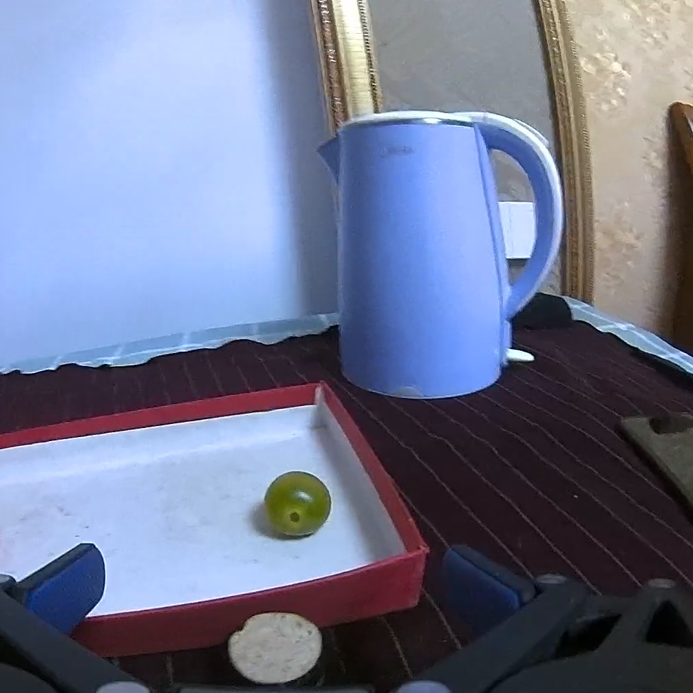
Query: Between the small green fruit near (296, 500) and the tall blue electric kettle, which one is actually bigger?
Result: tall blue electric kettle
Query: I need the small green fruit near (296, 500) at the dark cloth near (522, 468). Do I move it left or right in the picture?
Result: right
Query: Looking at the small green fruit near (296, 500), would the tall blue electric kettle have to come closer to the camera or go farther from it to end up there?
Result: closer
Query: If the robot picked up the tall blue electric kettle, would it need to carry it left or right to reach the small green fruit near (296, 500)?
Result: left
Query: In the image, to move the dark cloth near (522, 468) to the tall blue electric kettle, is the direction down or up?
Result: up
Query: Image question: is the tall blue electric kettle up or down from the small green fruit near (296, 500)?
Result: up
